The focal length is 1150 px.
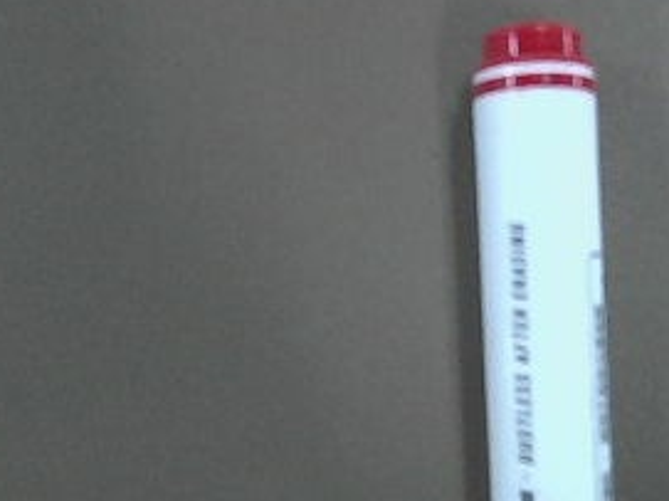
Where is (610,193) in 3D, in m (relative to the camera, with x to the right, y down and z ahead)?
(0.037, -0.008, 0.152)

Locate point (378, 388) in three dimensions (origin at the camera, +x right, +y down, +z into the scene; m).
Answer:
(0.006, 0.019, 0.154)

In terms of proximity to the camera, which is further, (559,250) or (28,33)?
(28,33)

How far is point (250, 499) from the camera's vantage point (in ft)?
0.51

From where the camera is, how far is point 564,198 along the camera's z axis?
0.455 ft

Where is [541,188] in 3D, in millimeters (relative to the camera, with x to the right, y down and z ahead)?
(25, -8, 139)

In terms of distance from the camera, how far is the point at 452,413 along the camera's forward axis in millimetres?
153

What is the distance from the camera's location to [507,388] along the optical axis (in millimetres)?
140

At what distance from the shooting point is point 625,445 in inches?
5.89

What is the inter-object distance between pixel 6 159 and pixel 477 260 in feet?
0.21

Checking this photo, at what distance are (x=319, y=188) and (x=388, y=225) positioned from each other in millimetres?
11

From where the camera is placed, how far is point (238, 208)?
15.8 cm

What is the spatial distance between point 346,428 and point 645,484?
4.1cm

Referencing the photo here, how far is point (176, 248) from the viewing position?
0.16 m

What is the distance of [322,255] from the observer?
0.16 meters

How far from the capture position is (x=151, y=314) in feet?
0.52

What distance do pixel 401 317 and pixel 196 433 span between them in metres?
0.03

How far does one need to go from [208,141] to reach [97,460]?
0.149ft

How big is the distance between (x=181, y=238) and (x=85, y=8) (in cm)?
3.4
